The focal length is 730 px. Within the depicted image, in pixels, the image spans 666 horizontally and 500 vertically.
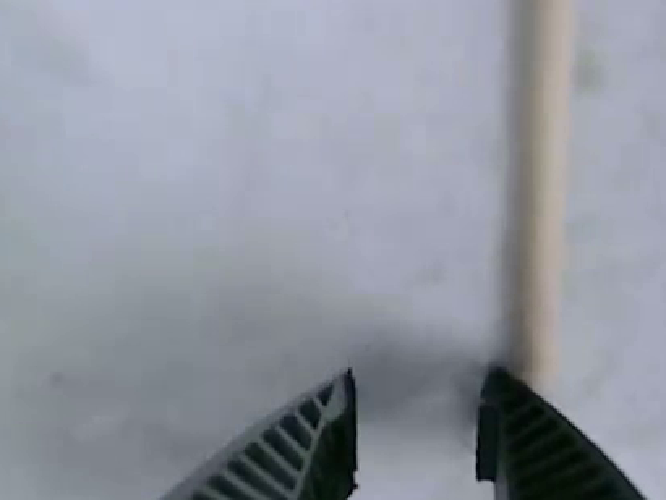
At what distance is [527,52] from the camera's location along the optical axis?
11.5 centimetres

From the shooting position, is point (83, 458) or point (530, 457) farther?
point (83, 458)

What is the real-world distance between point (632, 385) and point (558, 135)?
4.9 cm

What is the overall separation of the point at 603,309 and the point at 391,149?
0.047 meters

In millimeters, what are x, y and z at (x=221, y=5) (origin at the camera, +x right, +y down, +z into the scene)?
(-18, -39, 120)

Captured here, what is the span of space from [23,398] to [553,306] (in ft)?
0.341

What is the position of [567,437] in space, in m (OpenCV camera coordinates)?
(0.035, 0.028, 0.106)

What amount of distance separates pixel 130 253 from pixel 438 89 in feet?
0.204

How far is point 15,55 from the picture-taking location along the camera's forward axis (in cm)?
12.8

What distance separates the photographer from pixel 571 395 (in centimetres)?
13.2

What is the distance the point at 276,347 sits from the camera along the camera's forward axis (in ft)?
0.453

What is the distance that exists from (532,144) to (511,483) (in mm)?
55

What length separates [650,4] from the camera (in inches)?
4.32

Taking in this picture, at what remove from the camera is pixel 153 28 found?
123 mm

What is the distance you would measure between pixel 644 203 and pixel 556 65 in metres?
0.027

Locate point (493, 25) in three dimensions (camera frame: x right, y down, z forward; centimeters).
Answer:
(2.5, -3.6, 11.5)

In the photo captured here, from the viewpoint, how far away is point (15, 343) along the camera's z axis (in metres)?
0.146

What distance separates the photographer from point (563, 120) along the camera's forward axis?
11.7 cm

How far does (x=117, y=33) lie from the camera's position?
0.124 m

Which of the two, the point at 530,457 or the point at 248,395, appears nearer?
the point at 530,457
